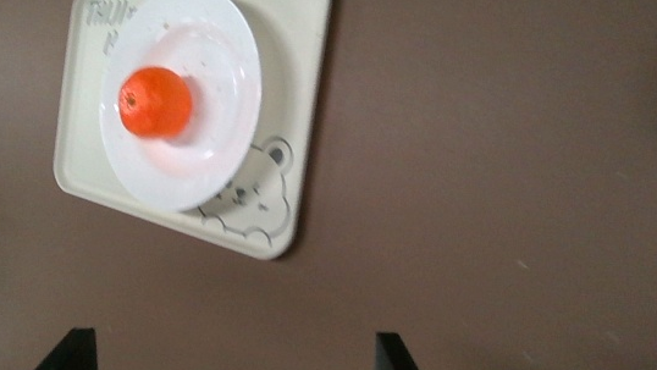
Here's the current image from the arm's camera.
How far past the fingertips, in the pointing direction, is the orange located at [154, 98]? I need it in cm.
30.4 cm.

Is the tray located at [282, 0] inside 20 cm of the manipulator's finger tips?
No.

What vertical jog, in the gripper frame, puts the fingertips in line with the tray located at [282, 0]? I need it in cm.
Up by 18.4 cm.

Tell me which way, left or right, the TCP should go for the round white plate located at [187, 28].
Left.

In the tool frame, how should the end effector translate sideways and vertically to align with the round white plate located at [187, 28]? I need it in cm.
Left by 7.3 cm / up by 16.9 cm.

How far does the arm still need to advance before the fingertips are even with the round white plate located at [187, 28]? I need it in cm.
35.5 cm.

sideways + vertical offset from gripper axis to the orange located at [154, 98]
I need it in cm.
Left by 9.8 cm / up by 9.5 cm.

